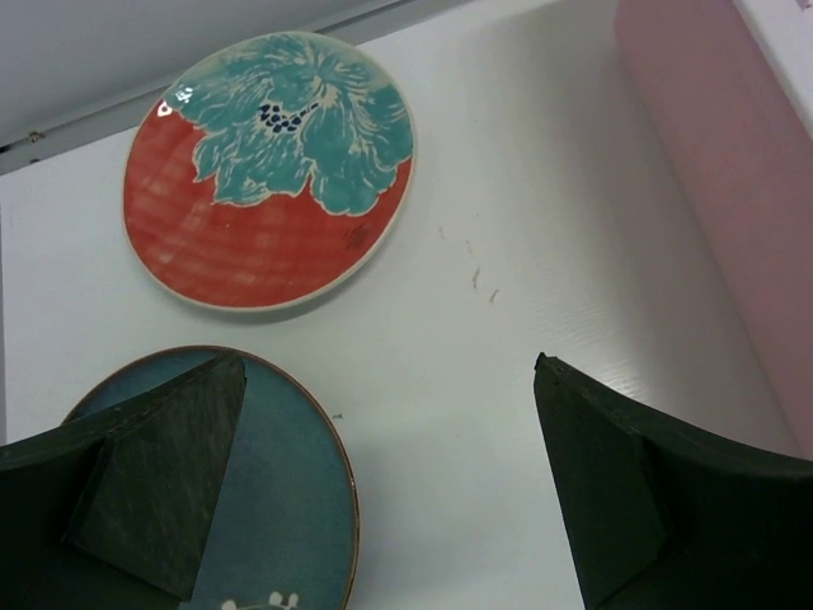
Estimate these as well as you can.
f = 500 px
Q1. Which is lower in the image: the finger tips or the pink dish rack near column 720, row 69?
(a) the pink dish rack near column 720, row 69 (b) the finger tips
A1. b

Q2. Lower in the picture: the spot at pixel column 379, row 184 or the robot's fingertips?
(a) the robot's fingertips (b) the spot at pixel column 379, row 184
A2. a

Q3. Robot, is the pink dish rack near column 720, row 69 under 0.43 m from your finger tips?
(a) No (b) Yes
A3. b

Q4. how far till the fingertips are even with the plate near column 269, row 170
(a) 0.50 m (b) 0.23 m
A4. b

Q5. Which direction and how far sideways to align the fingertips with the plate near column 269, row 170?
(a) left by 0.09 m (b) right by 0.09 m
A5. a

